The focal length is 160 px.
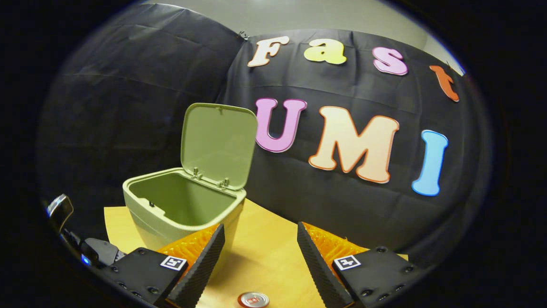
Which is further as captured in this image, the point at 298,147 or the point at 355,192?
the point at 298,147

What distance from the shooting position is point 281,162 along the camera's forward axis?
0.749m

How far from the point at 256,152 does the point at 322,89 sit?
0.515 metres

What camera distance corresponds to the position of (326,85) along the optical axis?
0.610 m

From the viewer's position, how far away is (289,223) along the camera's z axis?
68.8 cm

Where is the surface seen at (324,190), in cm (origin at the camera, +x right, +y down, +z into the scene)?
(23.0, 18.0, 62.9)

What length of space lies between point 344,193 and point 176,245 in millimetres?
640

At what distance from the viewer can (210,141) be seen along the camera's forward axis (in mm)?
317

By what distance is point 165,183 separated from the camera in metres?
0.290

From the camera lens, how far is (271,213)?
0.770 meters

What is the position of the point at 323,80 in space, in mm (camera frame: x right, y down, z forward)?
(247, -406, 617)

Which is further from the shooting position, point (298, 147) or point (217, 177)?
point (298, 147)

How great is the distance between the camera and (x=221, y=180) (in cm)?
34.0

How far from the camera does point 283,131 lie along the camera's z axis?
2.418 ft

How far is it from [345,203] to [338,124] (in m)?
0.387

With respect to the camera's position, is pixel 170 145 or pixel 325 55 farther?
pixel 170 145

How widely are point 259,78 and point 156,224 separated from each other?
0.938 metres
